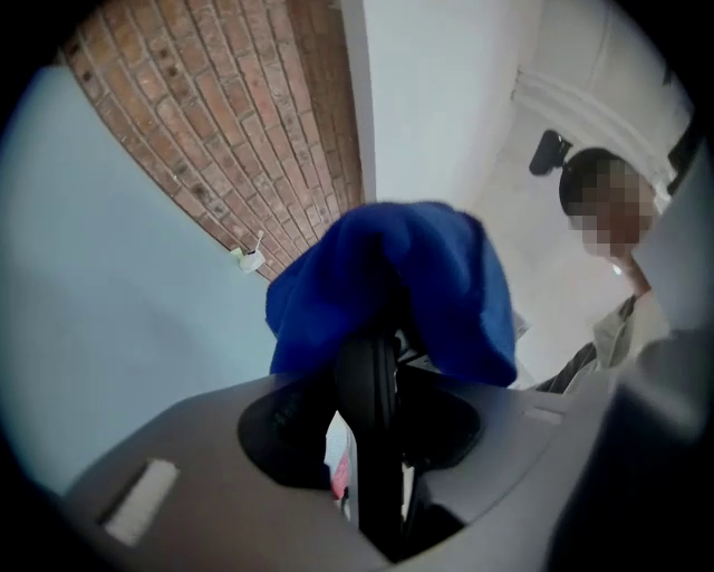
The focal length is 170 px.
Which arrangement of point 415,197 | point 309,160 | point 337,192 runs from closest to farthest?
point 309,160 → point 337,192 → point 415,197

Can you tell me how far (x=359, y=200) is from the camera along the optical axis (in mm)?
882

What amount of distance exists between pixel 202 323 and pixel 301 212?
60.9 centimetres

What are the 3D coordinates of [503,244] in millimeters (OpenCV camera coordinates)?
(1758, -483, 1610)

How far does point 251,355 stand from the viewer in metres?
0.364

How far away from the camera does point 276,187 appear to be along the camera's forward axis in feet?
1.808

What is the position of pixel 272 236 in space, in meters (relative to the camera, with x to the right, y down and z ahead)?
(-0.381, -0.220, 0.707)

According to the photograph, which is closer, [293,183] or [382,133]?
[382,133]

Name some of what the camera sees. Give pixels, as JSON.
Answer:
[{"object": "black calculator", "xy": [368, 392]}]

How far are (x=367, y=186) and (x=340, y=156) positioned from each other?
18.5 centimetres

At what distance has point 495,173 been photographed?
127.7 centimetres

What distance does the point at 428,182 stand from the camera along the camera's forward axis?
2.814 ft

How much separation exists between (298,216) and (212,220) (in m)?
0.360

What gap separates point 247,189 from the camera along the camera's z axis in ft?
1.596

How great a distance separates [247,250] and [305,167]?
0.433m

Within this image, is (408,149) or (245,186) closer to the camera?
(245,186)

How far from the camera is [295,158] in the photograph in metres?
0.510

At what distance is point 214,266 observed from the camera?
0.439 meters
